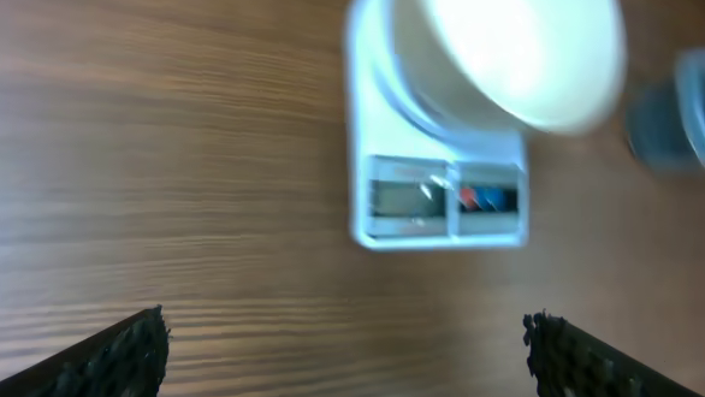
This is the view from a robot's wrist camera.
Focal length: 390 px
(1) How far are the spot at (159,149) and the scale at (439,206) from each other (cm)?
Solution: 18.7 cm
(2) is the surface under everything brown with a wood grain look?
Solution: yes, brown wood grain
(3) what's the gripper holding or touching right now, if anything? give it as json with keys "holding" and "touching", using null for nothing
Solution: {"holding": null, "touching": null}
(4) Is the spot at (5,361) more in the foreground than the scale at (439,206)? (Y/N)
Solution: Y
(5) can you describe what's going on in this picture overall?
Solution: a slightly blurry view looks down at a brown wood-grain surface, with a white kitchen scale near the top and a white bowl tilted on it. part of a dark bluish container shows at the right edge. two dark gripper fingers poke in from the bottom corners, open and empty.
